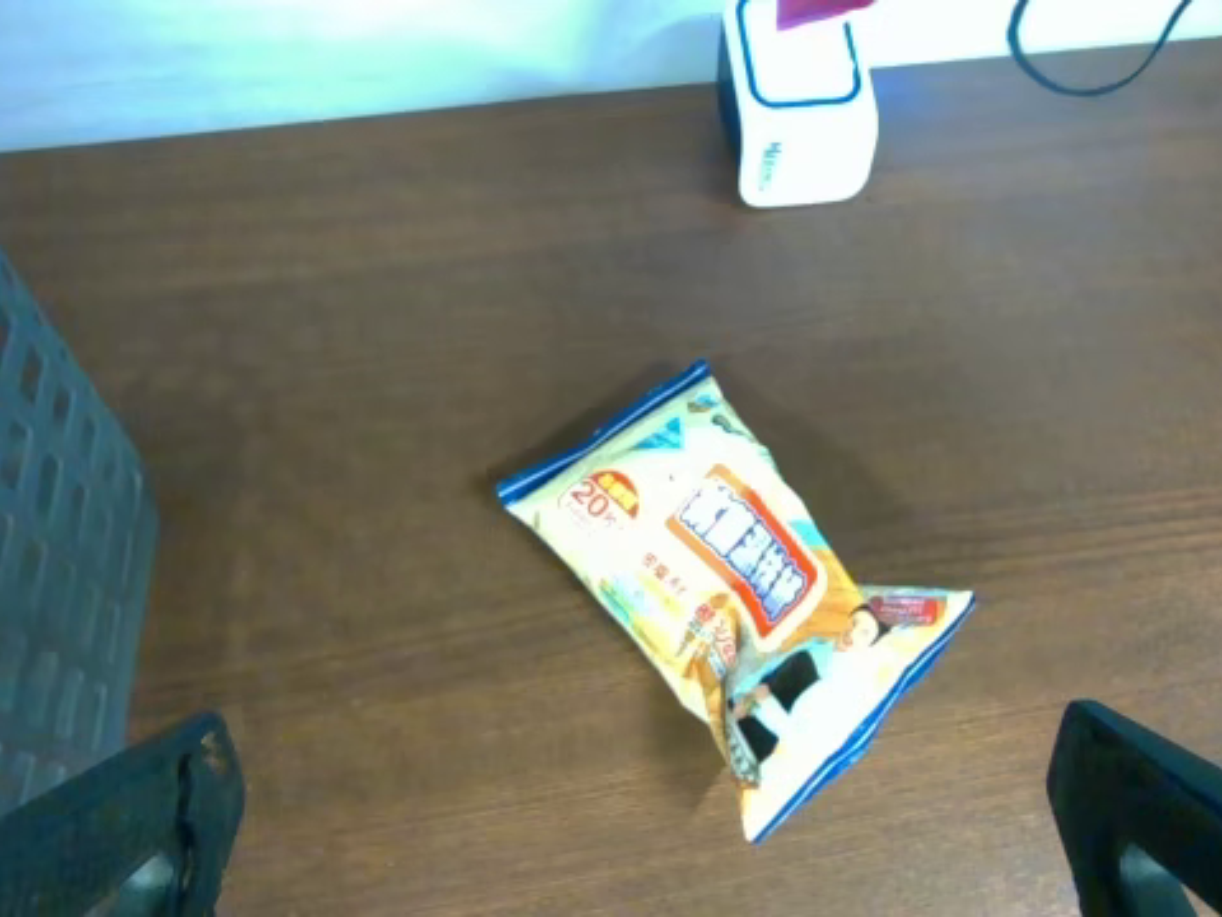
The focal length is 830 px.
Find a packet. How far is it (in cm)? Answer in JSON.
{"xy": [787, 650], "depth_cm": 36.0}
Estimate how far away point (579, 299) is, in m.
0.521
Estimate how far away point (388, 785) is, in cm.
37.6
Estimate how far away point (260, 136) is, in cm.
58.3
